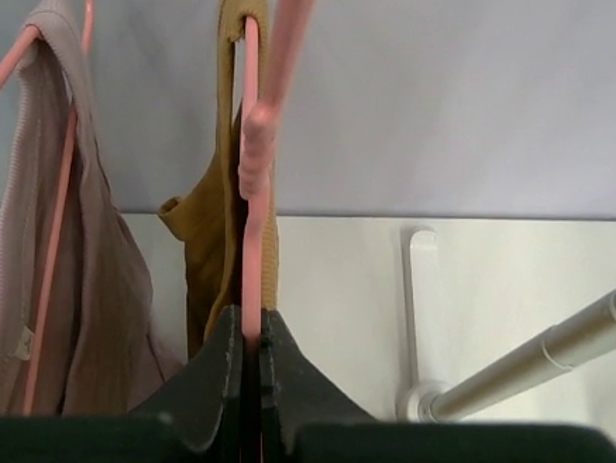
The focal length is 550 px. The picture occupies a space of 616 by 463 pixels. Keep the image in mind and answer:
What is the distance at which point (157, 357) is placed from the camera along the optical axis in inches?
19.61

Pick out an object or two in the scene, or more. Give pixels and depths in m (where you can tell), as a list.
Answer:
- mauve garment (79, 288): 0.271 m
- pink hanger (257, 147)

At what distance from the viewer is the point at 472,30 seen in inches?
14.62

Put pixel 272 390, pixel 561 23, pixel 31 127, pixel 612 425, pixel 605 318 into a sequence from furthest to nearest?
pixel 612 425, pixel 561 23, pixel 605 318, pixel 31 127, pixel 272 390

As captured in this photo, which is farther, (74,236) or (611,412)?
(611,412)

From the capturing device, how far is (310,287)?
22.04 inches

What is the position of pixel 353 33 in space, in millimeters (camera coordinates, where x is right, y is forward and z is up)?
(29, 368, 130)

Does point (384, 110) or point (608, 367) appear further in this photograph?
point (608, 367)

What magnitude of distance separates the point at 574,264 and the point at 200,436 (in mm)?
614

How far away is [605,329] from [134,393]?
1.183 ft

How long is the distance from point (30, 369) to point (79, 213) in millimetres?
87

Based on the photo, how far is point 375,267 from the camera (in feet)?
1.894

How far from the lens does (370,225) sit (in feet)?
1.965

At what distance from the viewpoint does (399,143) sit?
0.486 m

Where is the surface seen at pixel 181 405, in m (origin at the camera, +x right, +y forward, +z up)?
(-0.019, 0.081, -0.027)

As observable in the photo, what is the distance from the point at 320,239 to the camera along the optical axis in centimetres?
58.5

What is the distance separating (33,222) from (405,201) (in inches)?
16.49

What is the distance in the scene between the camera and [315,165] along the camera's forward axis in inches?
20.22
